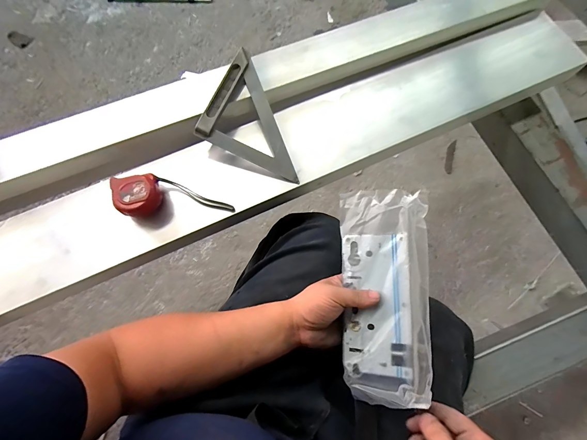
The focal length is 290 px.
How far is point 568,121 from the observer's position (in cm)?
106.3

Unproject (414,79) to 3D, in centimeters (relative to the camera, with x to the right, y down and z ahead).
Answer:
(23.2, -27.0, 56.3)

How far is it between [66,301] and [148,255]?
646 millimetres

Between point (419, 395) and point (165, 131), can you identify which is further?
point (165, 131)

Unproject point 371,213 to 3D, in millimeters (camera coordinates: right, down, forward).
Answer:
(104, -9, 394)

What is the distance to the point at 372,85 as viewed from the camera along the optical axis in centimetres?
56.0

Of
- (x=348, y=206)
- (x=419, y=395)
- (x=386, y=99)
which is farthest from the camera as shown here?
(x=386, y=99)

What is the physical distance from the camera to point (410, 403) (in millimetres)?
334

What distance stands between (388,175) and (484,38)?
46.3 cm

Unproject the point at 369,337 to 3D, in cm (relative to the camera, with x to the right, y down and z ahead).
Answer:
(9.6, 14.9, 37.3)

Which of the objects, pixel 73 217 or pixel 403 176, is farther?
pixel 403 176

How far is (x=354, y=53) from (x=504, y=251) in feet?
2.65

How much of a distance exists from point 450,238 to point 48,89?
153.2cm

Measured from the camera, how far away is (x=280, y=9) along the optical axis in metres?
1.29

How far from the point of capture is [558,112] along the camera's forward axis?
3.493ft

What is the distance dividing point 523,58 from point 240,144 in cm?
58.4

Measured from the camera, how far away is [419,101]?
21.56 inches

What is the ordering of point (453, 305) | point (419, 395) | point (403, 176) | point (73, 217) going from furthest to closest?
point (403, 176) > point (453, 305) > point (73, 217) > point (419, 395)

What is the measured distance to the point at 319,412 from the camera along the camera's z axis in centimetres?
34.8

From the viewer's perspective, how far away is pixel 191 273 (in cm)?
90.5

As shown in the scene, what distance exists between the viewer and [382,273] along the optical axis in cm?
37.7

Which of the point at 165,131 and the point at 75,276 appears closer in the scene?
the point at 75,276

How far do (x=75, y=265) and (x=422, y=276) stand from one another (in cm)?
50.1
